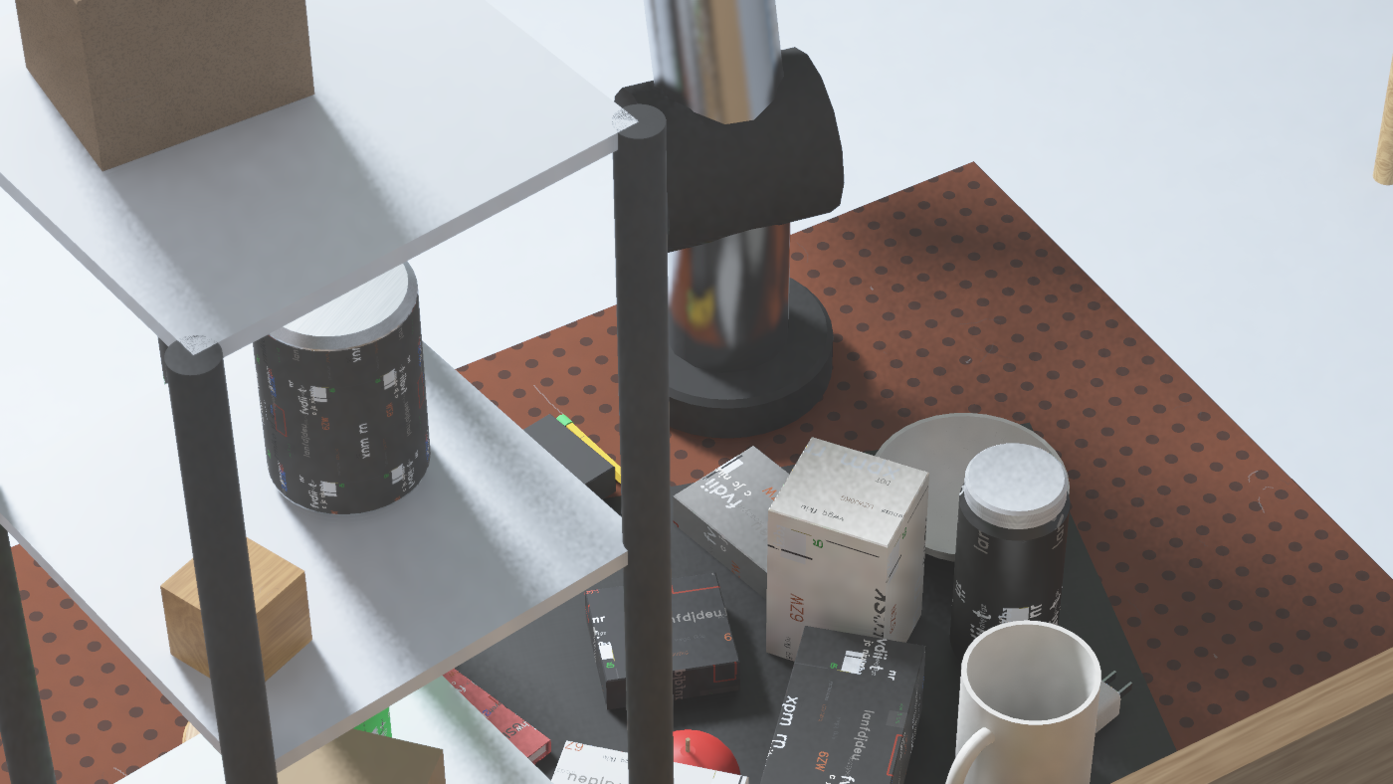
closer one? the can at pixel (347, 399) / the box at pixel (845, 547)
Answer:
the can
closer one? the surface at (621, 169) / the jar at pixel (1009, 541)
Answer:
the surface at (621, 169)
Find the distance between the surface at (780, 116) and the camera. Measure in m.
Answer:
2.24 metres
